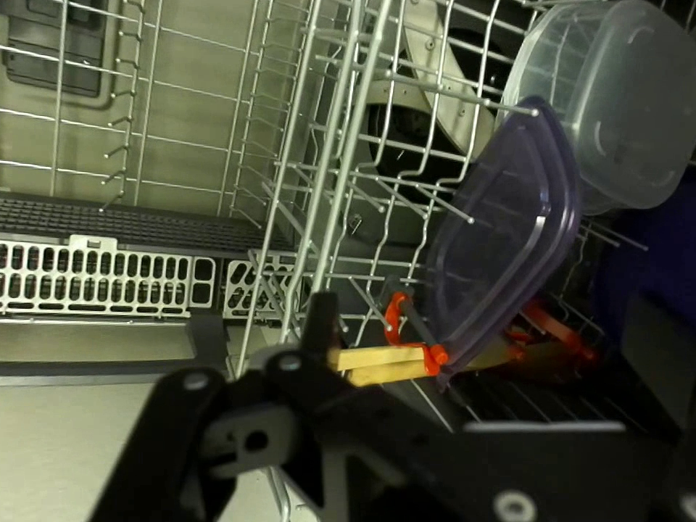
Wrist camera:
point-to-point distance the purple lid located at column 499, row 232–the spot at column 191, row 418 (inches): 11.7
